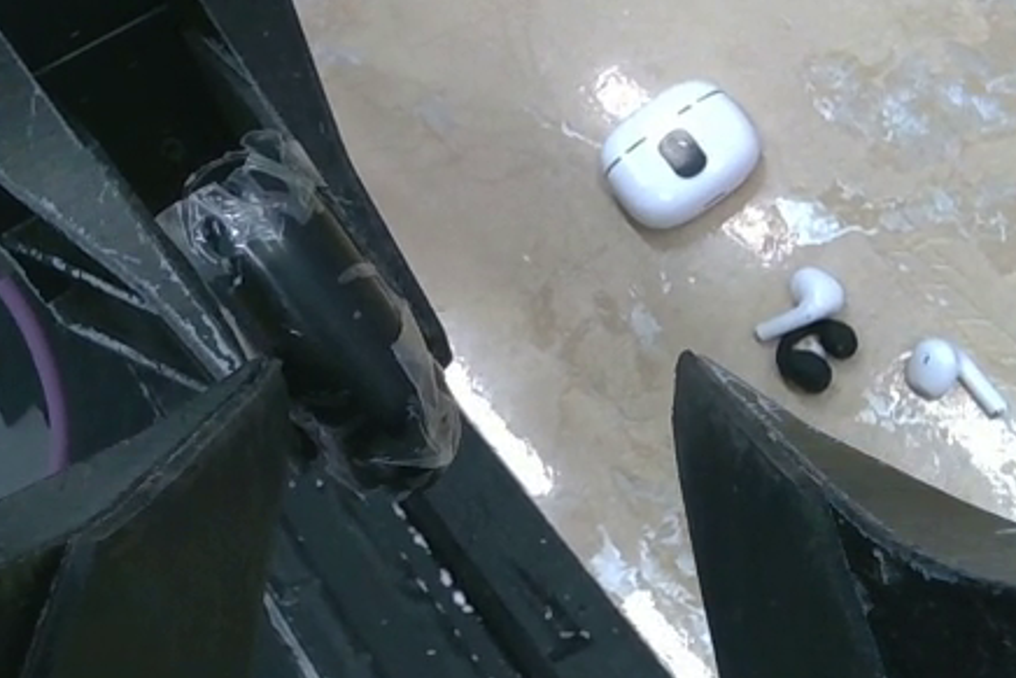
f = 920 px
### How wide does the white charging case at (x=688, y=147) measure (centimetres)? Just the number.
5.3

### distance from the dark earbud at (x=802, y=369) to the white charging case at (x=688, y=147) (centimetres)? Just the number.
8.5

